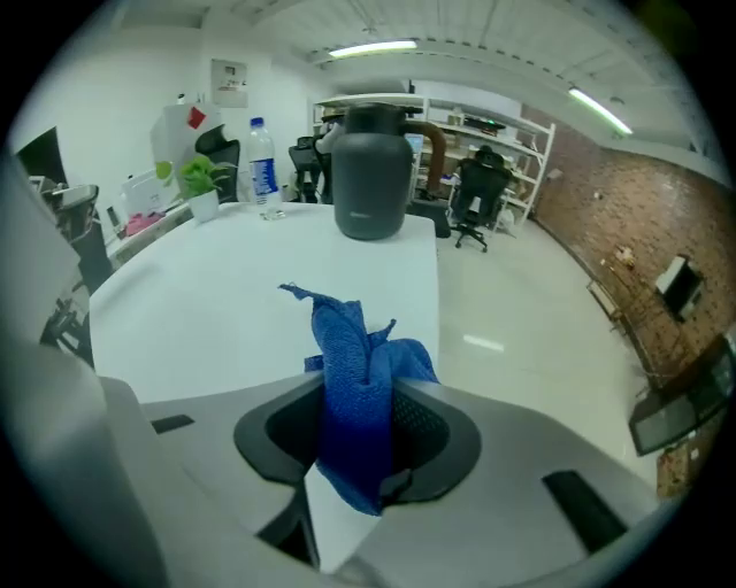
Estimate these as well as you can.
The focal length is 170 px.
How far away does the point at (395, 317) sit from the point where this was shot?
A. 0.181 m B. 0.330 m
A. 0.181 m
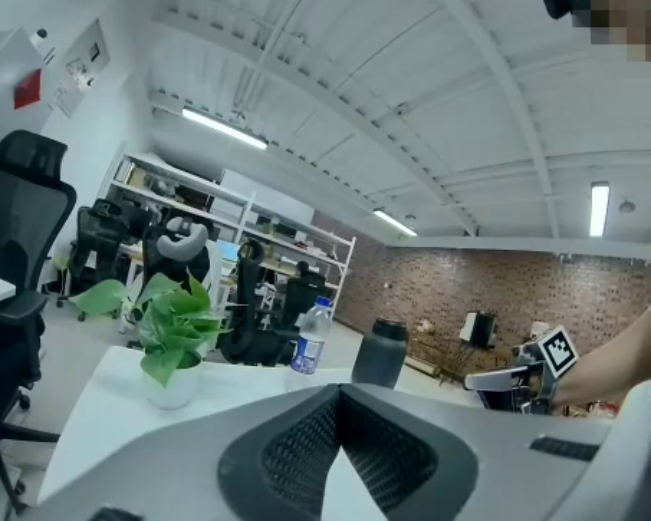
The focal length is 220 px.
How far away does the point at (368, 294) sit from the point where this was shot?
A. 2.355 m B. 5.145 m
B. 5.145 m
